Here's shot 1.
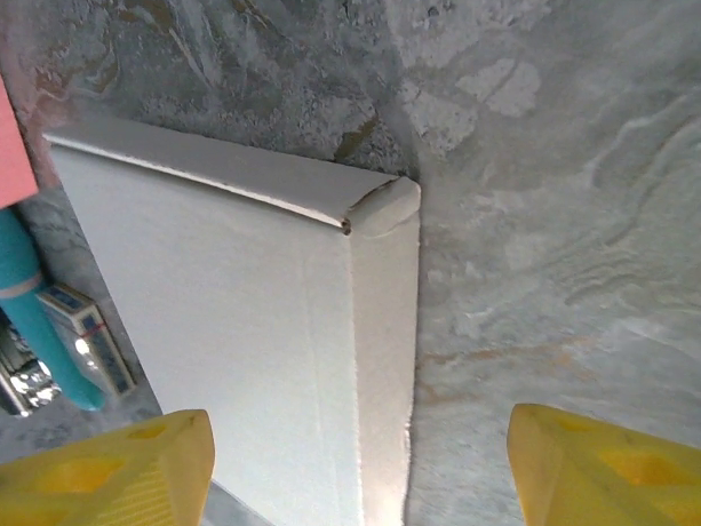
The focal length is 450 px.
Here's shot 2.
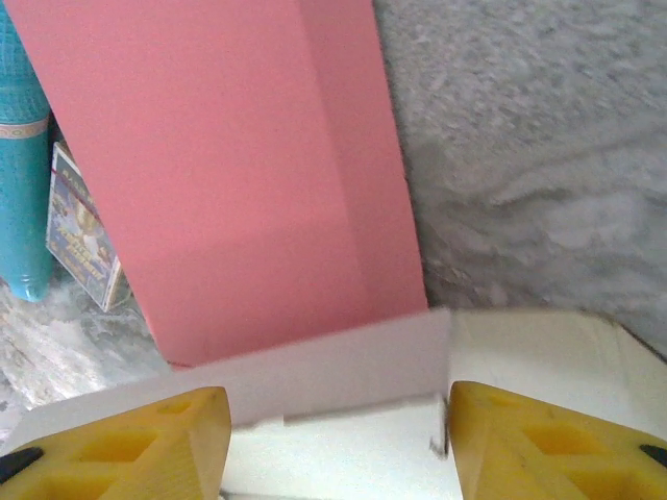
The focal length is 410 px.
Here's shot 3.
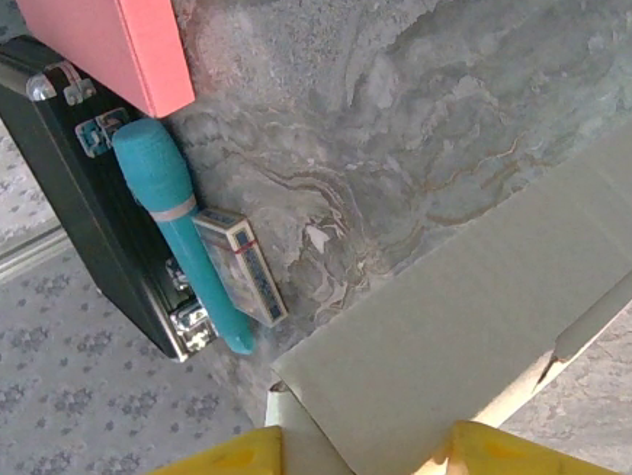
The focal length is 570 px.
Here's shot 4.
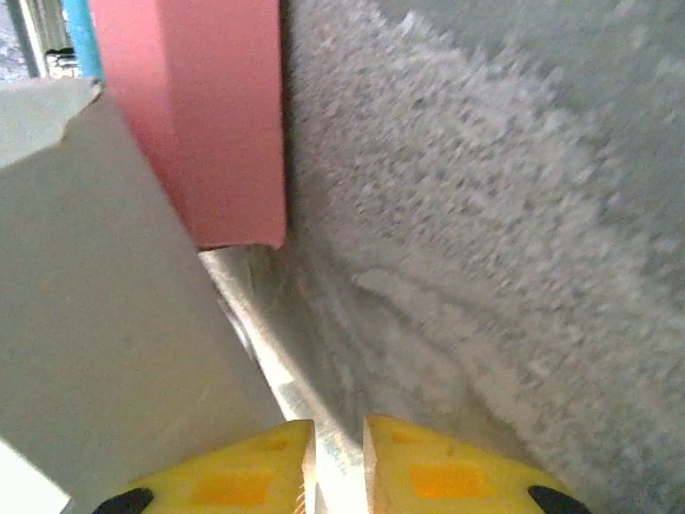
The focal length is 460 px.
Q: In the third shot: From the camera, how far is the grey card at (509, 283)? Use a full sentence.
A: Measured from the camera, the grey card at (509, 283) is 10.8 centimeters away.
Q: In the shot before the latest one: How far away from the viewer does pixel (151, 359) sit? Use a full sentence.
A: Pixel (151, 359) has a depth from the camera of 85.4 centimeters.
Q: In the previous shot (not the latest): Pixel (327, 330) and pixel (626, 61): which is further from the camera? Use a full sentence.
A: Of pixel (327, 330) and pixel (626, 61), the one sitting further away is pixel (626, 61).
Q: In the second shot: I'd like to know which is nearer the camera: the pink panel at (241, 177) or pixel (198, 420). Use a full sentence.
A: Of the pink panel at (241, 177) and pixel (198, 420), the camera is closer to pixel (198, 420).
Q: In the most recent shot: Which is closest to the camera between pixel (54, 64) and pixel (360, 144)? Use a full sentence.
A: Between pixel (360, 144) and pixel (54, 64), the nearer to the camera turns out to be pixel (360, 144).
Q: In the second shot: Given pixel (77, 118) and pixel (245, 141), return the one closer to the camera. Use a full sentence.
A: Of pixel (77, 118) and pixel (245, 141), the one in front from the camera's view is pixel (245, 141).
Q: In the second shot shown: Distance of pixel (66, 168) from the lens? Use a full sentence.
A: The depth of pixel (66, 168) is 20.6 centimeters.
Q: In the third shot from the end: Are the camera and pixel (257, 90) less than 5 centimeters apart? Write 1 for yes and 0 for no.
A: 0
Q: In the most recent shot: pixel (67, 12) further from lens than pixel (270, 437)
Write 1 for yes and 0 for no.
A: 1
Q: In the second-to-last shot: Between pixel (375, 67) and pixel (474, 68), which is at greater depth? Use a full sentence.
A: Of pixel (375, 67) and pixel (474, 68), the camera is farther from pixel (375, 67).
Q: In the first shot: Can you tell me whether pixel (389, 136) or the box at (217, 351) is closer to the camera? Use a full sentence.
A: Of pixel (389, 136) and the box at (217, 351), the shallower in depth is pixel (389, 136).
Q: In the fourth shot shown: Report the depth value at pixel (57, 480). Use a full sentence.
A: The estimated depth of pixel (57, 480) from the camera is 6.5 centimeters.
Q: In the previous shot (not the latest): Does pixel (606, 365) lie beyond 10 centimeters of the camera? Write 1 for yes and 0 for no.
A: 1
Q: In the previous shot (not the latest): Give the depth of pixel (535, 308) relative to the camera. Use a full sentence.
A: The distance from the camera to pixel (535, 308) comes out to 10.5 centimeters.
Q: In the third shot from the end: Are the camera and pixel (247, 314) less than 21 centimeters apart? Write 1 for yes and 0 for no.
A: 1
